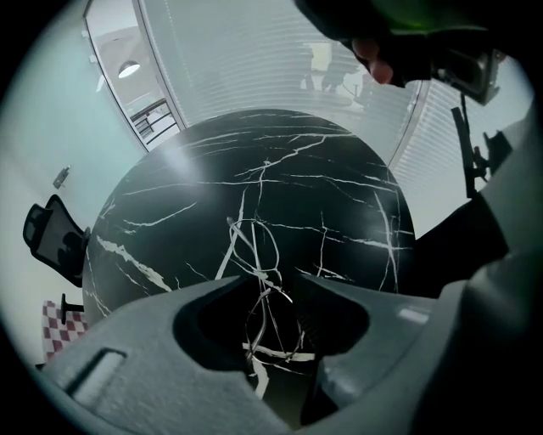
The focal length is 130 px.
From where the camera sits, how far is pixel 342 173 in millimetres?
174

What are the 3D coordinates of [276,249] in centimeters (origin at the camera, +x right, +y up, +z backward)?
(0.6, -3.6, -12.7)

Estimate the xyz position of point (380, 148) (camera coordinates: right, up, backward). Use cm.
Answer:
(44.5, 26.6, -38.8)

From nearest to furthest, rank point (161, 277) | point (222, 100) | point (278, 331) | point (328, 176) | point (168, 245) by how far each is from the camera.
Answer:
point (278, 331) < point (161, 277) < point (168, 245) < point (328, 176) < point (222, 100)

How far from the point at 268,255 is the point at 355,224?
0.103m

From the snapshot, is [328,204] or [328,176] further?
[328,176]

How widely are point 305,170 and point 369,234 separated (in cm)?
12.4

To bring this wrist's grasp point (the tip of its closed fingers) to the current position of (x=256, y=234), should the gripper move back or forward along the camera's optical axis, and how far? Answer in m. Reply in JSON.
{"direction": "forward", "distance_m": 0.028}

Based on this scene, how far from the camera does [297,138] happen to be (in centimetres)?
24.5

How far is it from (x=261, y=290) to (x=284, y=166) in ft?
0.566

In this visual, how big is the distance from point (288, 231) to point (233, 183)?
11.2 centimetres

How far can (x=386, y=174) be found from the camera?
166mm

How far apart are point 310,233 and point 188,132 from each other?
0.557 metres

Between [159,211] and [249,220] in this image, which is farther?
[159,211]

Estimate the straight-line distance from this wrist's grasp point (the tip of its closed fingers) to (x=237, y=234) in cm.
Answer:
6.2

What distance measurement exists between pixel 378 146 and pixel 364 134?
3.19 inches

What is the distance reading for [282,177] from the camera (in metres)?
0.181

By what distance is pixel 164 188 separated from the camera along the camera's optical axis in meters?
0.212

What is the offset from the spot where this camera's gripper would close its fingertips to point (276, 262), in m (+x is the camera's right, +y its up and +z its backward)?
(-0.002, 0.007, -0.010)

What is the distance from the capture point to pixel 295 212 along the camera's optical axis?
0.148m

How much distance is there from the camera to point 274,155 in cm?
21.7

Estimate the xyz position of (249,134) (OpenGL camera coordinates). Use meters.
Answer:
(-0.049, 0.192, -0.279)

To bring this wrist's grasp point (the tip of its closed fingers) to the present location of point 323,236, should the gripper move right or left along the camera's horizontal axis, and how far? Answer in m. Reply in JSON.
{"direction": "right", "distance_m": 0.048}

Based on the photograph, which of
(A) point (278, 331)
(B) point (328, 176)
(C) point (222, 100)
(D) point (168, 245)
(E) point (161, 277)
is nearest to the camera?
(A) point (278, 331)

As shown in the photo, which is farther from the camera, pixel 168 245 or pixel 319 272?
pixel 168 245

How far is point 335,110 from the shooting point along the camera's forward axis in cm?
36.0

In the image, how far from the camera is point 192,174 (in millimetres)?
219
